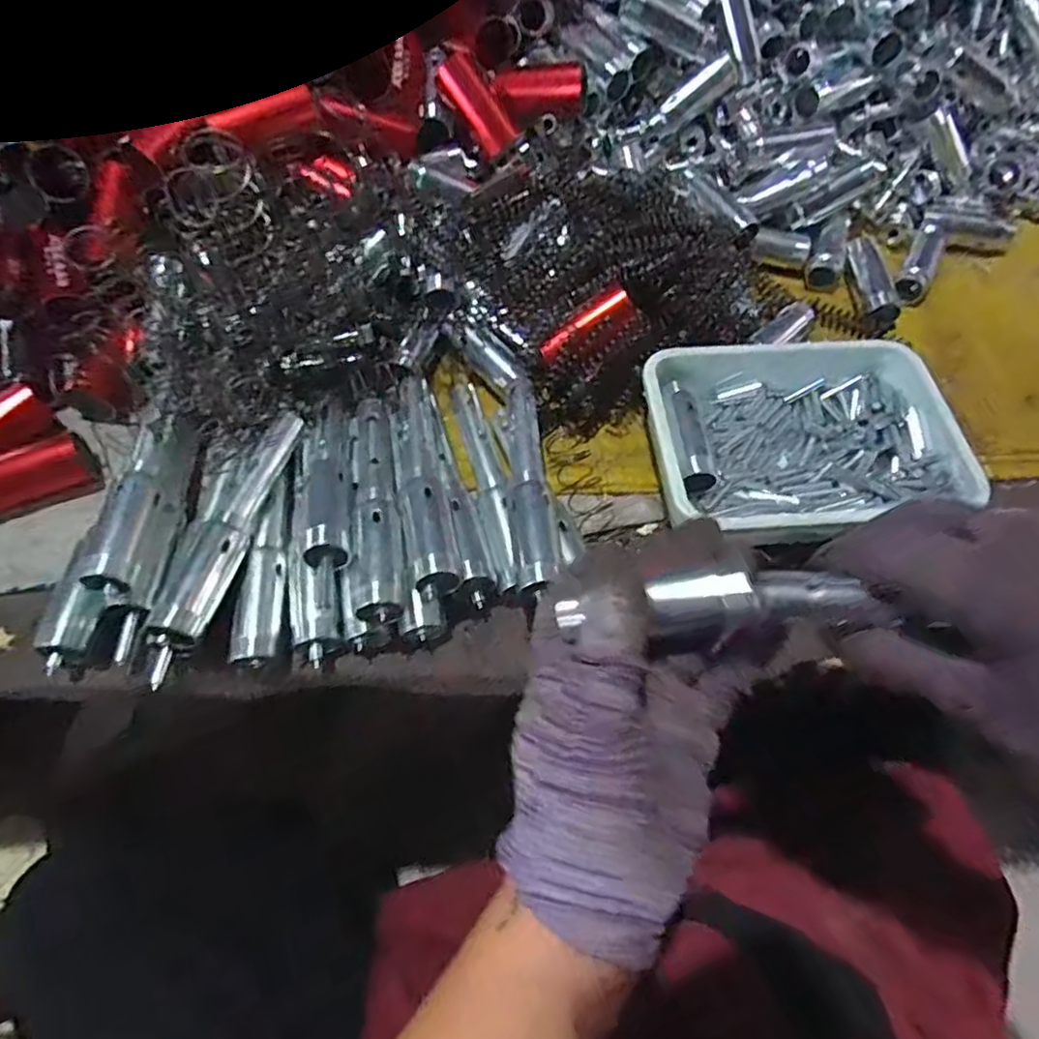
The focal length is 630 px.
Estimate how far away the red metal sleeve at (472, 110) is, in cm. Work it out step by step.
Endpoints: (443, 58), (508, 148)
Physical size ≈ 7.5 cm
Size in pixels = √((508 − 443)² + (148 − 58)²) = 111 px
Distance = focal length × physical size / size in pixels = 630 × 7.5 / 111 = 42.6 cm
